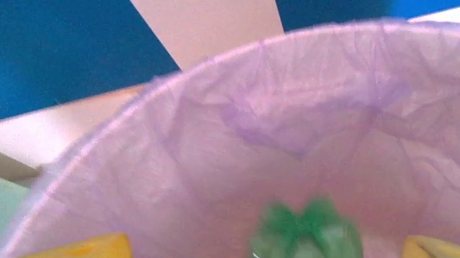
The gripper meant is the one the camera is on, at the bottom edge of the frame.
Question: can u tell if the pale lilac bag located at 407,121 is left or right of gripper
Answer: right

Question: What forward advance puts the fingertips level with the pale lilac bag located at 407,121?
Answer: roughly 8.2 centimetres

